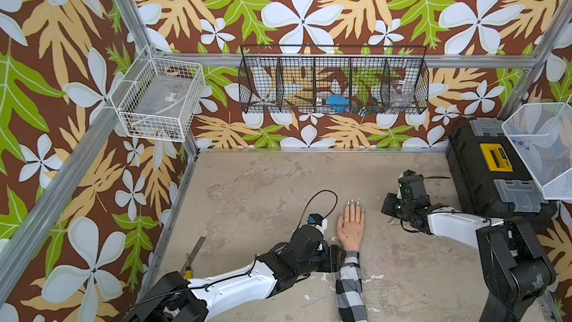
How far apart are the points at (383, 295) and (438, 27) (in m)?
0.791
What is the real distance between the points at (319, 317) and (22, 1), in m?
0.920
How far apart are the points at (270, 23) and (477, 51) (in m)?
0.634
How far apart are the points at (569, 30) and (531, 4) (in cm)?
13.0
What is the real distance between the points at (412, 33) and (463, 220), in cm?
59.2
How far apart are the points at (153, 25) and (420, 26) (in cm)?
77.4
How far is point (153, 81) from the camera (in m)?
0.918
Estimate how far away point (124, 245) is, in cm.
83.9
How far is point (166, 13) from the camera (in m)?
0.856
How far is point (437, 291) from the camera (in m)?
0.888
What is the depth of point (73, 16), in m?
0.668
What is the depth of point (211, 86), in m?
1.049
